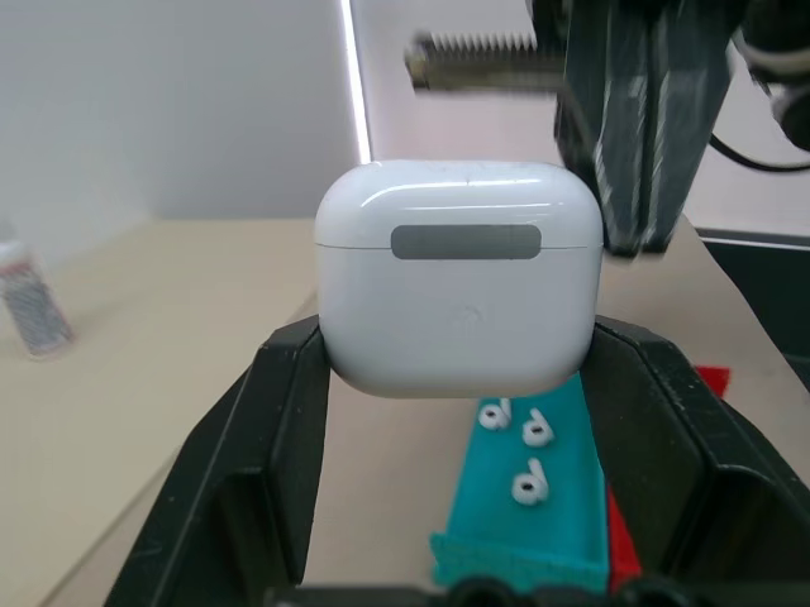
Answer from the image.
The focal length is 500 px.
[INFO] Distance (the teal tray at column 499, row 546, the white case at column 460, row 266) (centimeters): 16.1
